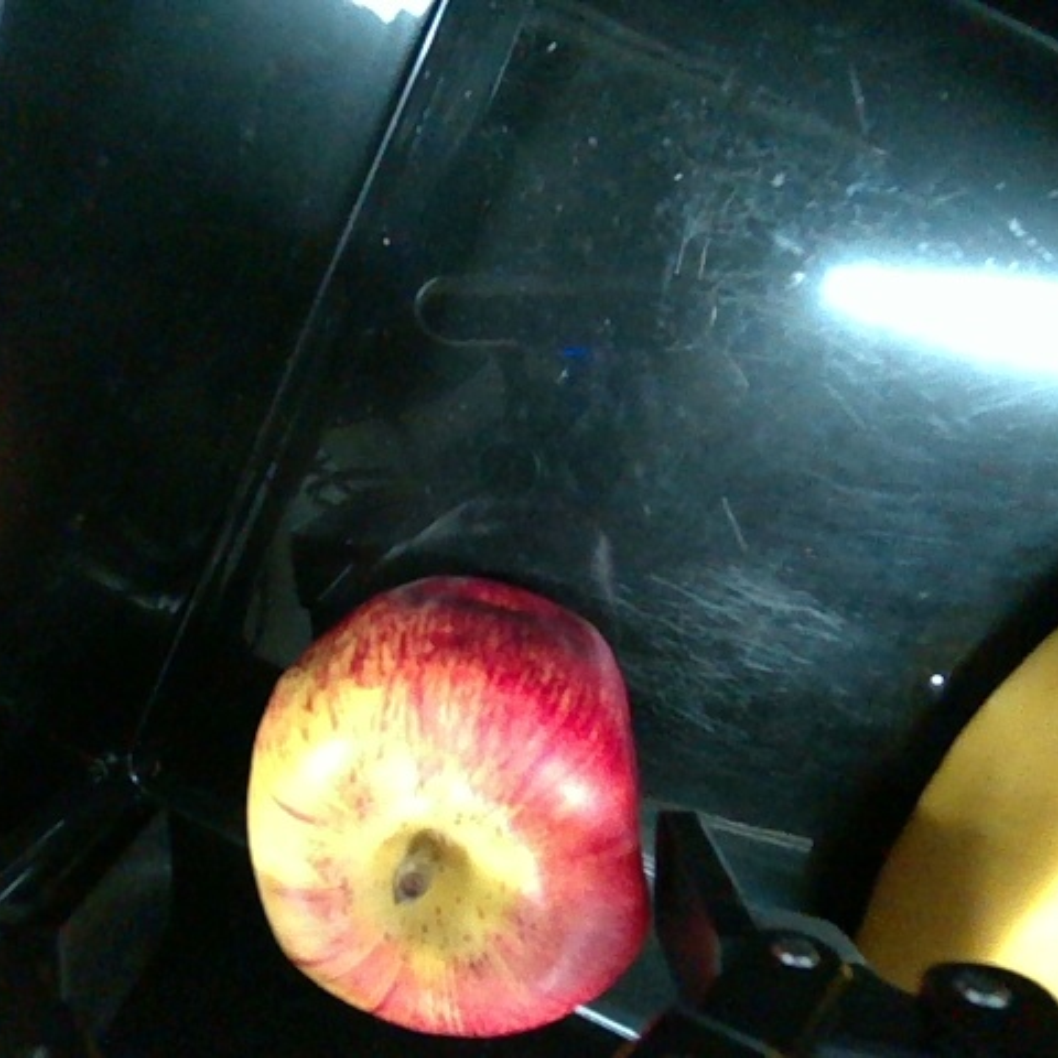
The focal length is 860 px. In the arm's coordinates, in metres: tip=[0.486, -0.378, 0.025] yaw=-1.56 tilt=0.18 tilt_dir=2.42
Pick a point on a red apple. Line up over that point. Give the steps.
Red apple: at (448, 838)
Going straight down, the gripper lands at: (411, 861)
Error right in the picture ~ 0.012 m
Error up in the picture ~ 0.026 m
Picture right, in the arm's axes = (cos(yaw), sin(yaw)) = (cos(-1.56), sin(-1.56)) = (0.011, -1.000)
Picture up, in the arm's axes = (-sin(yaw), cos(yaw)) = (1.000, 0.011)
Move = error right * picture right + error up * picture up = 0.012 * (0.011, -1.000) + 0.026 * (1.000, 0.011) = (0.026, -0.012) m
Target = tip + move = (0.486, -0.378) + (0.026, -0.012) = (0.512, -0.390) m
Distance to move = sqrt(0.026**2 + (-0.012)**2) = 0.029 m
Lined up before the move (within 0.02 m)? 0.029 >= 0.02, so no
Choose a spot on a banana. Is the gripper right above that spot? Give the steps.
Banana: at (1043, 862)
Going straight down, the gripper lands at: (411, 861)
Error right in the picture ~ 0.110 m
Error up in the picture ~ 0.010 m
Picture right, in the arm's axes = (cos(yaw), sin(yaw)) = (cos(-1.56), sin(-1.56)) = (0.011, -1.000)
Picture up, in the arm's axes = (-sin(yaw), cos(yaw)) = (1.000, 0.011)
Move = error right * picture right + error up * picture up = 0.110 * (0.011, -1.000) + 0.010 * (1.000, 0.011) = (0.011, -0.110) m
Target = tip + move = (0.486, -0.378) + (0.011, -0.110) = (0.497, -0.488) m
Distance to move = sqrt(0.011**2 + (-0.110)**2) = 0.111 m
Lined up (within 0.02 m)? 0.111 >= 0.02, so no
